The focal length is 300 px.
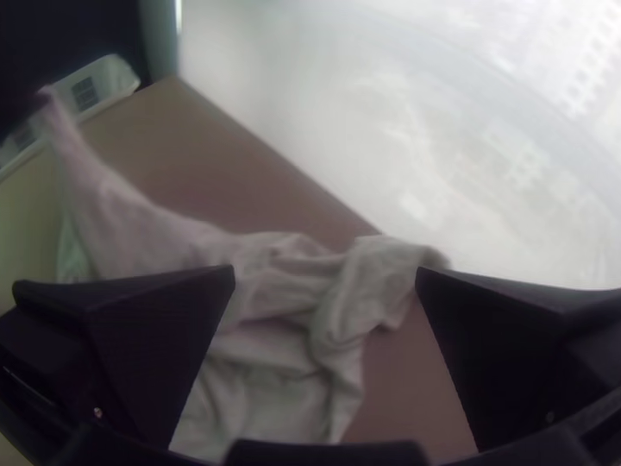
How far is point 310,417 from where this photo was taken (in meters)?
0.268

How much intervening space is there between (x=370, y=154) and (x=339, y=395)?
475mm

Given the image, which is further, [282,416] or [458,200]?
[458,200]

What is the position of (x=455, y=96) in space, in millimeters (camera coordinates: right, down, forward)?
(242, -224, 413)

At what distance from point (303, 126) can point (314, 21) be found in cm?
26.1

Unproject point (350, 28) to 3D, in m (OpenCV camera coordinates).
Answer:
(0.072, -0.382, 0.458)

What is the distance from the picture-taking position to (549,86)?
289 mm

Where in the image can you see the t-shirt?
(284, 293)

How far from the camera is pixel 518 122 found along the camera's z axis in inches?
14.18

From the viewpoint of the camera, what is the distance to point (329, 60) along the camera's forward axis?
0.536 metres

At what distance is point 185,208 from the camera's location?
1.287ft

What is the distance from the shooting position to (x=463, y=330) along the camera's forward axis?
7.6 centimetres

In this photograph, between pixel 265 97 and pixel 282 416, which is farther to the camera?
pixel 265 97

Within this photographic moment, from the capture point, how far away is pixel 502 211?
0.457m

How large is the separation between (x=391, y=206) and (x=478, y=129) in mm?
264

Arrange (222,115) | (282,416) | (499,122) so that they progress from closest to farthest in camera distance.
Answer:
(282,416), (499,122), (222,115)

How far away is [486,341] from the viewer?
64mm

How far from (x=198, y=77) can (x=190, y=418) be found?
0.993 meters
